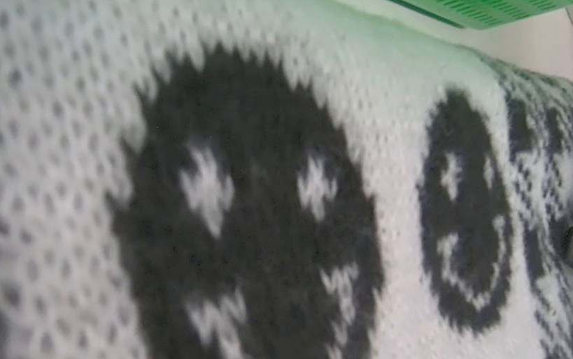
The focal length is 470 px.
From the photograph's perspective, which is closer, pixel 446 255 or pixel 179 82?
pixel 179 82

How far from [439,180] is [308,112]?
5.8 centimetres

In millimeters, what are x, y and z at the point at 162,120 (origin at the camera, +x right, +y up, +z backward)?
(-17, 7, -65)

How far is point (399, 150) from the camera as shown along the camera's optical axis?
12.2 centimetres

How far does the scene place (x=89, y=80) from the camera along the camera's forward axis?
5.9 centimetres

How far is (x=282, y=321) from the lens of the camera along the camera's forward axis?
0.077m

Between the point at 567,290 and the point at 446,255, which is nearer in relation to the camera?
the point at 446,255

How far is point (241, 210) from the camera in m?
0.073

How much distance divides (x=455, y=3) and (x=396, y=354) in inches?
7.72

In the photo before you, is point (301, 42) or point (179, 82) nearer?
point (179, 82)

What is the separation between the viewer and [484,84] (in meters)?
0.177

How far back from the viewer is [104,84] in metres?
0.060

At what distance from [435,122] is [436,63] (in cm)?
2.0

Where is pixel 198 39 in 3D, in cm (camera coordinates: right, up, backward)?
(-1.4, 1.9, -7.4)

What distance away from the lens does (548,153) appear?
217mm

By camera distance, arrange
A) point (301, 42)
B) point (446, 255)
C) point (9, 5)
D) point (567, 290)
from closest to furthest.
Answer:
point (9, 5) < point (301, 42) < point (446, 255) < point (567, 290)

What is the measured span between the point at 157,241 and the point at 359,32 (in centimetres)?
7.7

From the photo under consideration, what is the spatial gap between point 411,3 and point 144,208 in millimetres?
212

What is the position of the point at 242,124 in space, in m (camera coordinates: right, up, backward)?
(-0.007, 0.008, -0.077)

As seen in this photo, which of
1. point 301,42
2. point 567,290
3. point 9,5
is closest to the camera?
point 9,5

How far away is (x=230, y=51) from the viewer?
0.258 feet

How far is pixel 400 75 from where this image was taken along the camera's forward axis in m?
0.129

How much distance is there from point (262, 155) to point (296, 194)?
0.010 m
